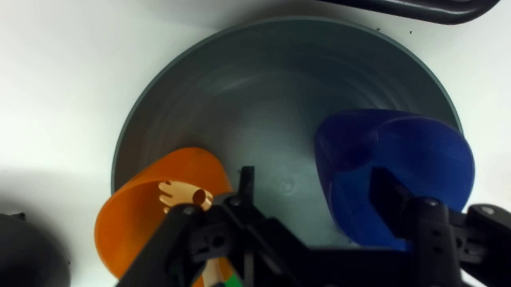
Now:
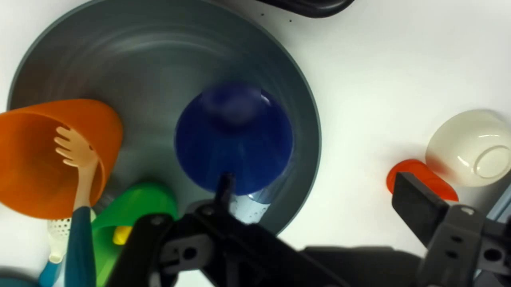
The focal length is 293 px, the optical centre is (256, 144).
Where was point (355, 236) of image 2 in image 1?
hidden
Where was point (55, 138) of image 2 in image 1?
[160, 197]
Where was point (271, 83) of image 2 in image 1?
[392, 105]
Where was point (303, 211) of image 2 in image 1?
hidden
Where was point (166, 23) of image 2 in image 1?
[273, 54]
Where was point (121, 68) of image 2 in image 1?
[219, 111]
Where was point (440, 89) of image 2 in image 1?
out of view
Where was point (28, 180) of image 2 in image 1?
hidden
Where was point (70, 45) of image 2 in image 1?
[171, 94]
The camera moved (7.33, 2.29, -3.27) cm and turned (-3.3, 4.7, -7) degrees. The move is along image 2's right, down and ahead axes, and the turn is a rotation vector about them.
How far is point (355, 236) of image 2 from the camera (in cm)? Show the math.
Match in image 1: hidden, so can't triangulate
Depth by eye ≈ 34.9 cm
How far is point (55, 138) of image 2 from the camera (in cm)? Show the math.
Match in image 1: (160, 197)
Lens distortion: small
Without the rotation = (160, 197) rotated by (3.3, -4.7, 7) degrees = (129, 167)
Shift in x = 129 - 55 = 74 px
Pixels from centre = 129 - 256 = -127 px
Depth = (focal length * move right - pixels from centre * move ahead) / shift = (293 * 7.33 - (-127) * (-3.27)) / 74 = (2147.69 - 415.29) / 74 = 1732.4 / 74 = 23.4 cm
